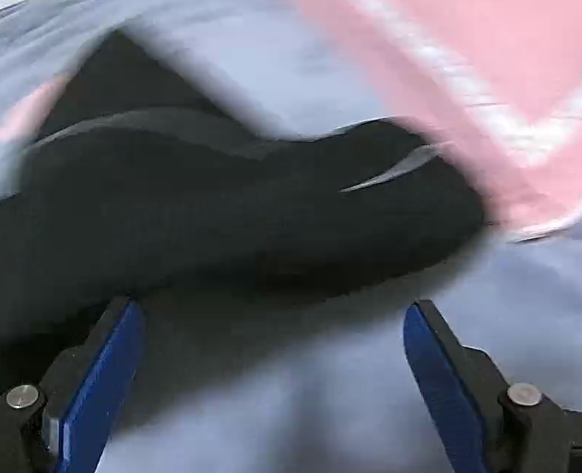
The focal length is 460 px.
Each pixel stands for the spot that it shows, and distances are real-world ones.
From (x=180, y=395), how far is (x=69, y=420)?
19.9cm

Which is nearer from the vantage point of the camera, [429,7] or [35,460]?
[35,460]

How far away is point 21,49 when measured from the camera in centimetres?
64.9

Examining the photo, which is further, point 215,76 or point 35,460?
point 215,76

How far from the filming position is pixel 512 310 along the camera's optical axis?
0.246 meters

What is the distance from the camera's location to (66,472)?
6.4 centimetres

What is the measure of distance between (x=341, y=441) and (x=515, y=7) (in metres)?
0.331

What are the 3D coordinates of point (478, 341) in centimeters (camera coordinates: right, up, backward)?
(10.7, -6.2, -24.0)

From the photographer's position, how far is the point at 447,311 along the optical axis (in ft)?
0.840

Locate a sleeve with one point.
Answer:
[278, 198]

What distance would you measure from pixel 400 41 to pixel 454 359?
1.112 ft

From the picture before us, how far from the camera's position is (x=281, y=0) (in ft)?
1.757

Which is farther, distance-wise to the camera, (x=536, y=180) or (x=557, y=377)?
(x=536, y=180)

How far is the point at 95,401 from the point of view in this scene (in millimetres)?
80

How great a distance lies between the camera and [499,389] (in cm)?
7.9

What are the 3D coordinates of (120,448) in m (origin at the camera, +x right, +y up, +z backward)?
(-0.099, -0.130, -0.238)

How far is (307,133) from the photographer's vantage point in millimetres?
376

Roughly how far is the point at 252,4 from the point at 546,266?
1.608 ft
